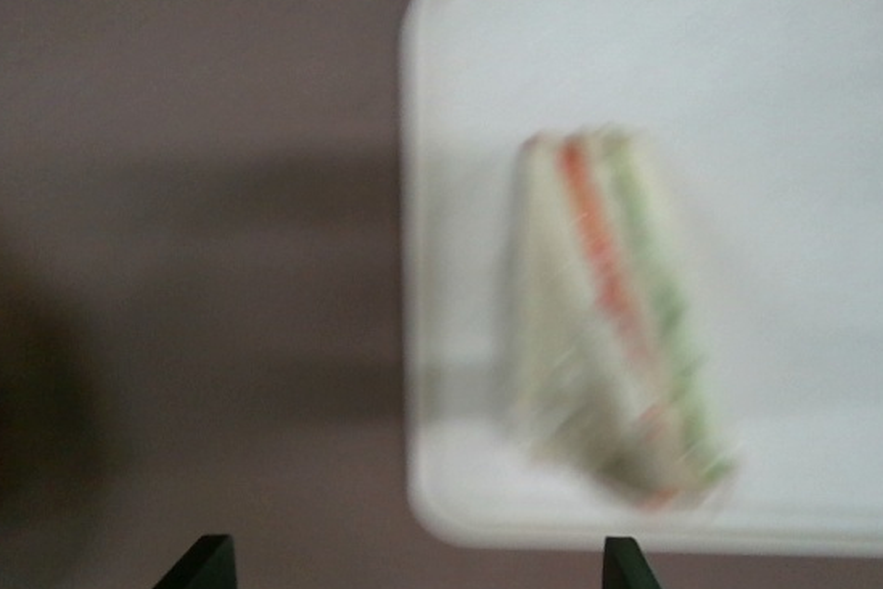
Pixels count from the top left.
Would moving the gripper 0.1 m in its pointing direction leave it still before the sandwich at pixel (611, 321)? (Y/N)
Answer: N
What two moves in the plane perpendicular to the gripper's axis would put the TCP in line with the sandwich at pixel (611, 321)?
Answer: Right 0.062 m, up 0.051 m
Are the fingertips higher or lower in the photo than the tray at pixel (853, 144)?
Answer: Lower
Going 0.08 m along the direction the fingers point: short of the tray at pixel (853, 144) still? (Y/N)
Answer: Y
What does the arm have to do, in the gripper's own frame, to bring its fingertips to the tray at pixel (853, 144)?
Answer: Right 0.173 m, up 0.119 m, forward 0.116 m
